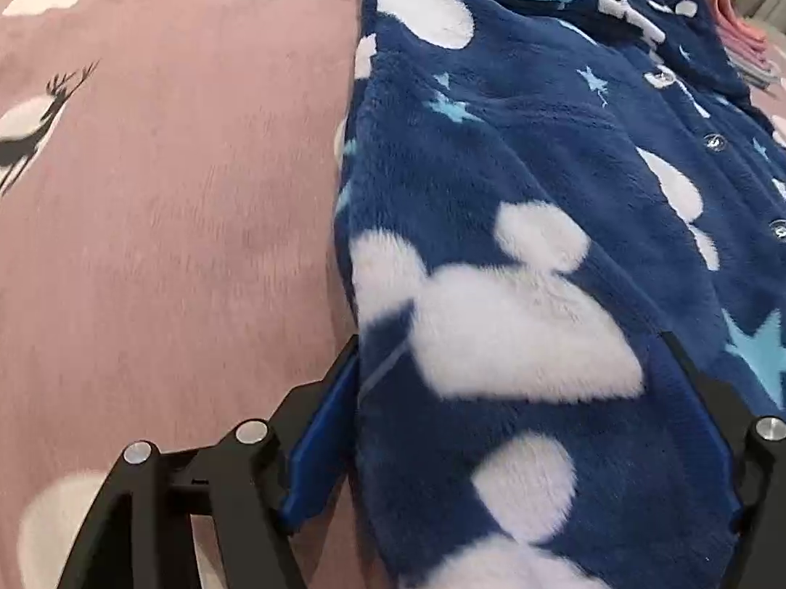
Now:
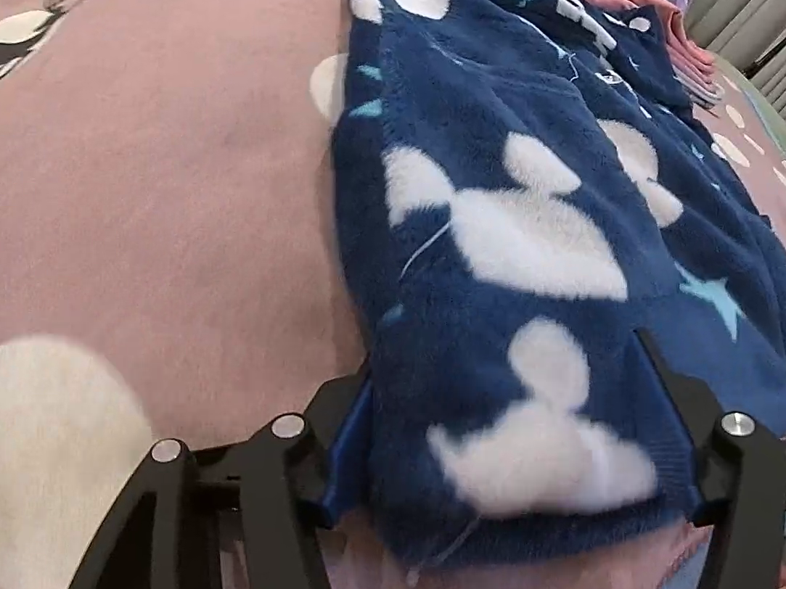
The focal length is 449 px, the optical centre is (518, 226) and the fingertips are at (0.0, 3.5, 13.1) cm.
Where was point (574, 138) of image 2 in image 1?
[607, 171]
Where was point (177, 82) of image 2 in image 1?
[185, 165]
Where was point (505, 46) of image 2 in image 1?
[537, 67]
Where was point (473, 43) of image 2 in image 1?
[499, 71]
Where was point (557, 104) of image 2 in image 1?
[587, 135]
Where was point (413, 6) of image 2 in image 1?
[434, 37]
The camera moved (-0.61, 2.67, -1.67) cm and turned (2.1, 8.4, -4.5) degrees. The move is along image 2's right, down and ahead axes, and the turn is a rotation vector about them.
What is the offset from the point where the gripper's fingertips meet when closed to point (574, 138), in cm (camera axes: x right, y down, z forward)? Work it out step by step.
Same point in image 1: (607, 171)
Lens distortion: small
Corrected for the turn = (607, 171) rotated by (-2.1, -8.4, 4.5) degrees = (543, 193)
Parallax in y = 193 − 138 = 55 px
Pixels from centre = 193 − 226 = -33 px
Depth = (focal length × move down − pixels from centre × move ahead) ÷ parallax = (449 × 2.67 − (-33) × (-1.67)) ÷ 55 = (1198.83 − 55.11) ÷ 55 = 1143.72 ÷ 55 = 20.8 cm
Right of the camera = (x − centre x) × depth ÷ focal length = (574 − 518) × 20.8 ÷ 449 = 2.6 cm
Down from the camera = (y − centre y) × depth ÷ focal length = (138 − 226) × 20.8 ÷ 449 = -4.1 cm
From the fingertips = (right, down, depth) − fingertips = (2.6, -4.1, 20.8) − (0.0, 3.5, 13.1) = (2.6, -7.6, 7.7) cm
Would the fingertips close on that exact spot? no
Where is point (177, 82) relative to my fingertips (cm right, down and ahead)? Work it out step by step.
Same point in image 1: (185, 165)
Lens distortion: too large to triangulate
Depth by eye ≈ 11.7 cm
Right of the camera ≈ -11.9 cm
Down from the camera ≈ -5.1 cm
From the fingertips = (right, down, depth) − fingertips = (-11.9, -5.1, 11.7) − (0.0, 3.5, 13.1) = (-11.9, -8.6, -1.4) cm
Would the fingertips close on that exact spot? no
